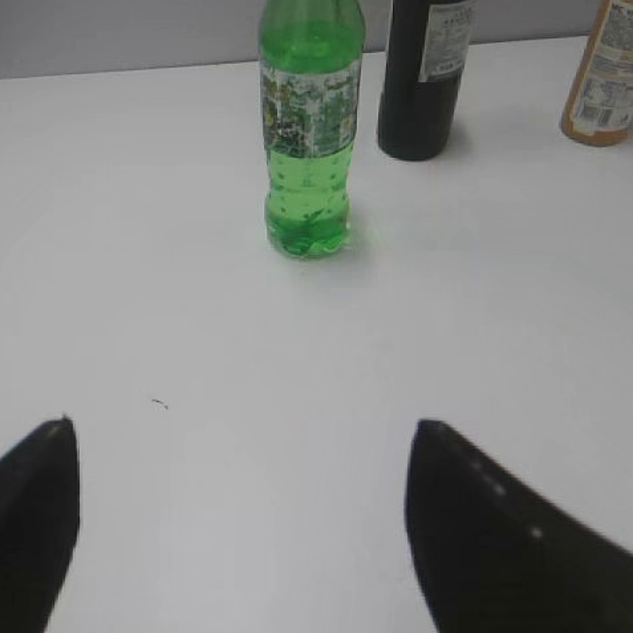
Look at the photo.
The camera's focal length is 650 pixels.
To be in line with the wine bottle at (429, 25), the fingertips should slide 0.136 m right.
In the camera picture, the jaws need to travel toward the wine bottle at (429, 25) by going up.
Laterally, the translucent green plastic bottle at (311, 35) lies away from the gripper tips by 0.041 m right.
For the arm to point straight at the translucent green plastic bottle at (311, 35), its up/down shift in the gripper's own frame is 0.081 m up.
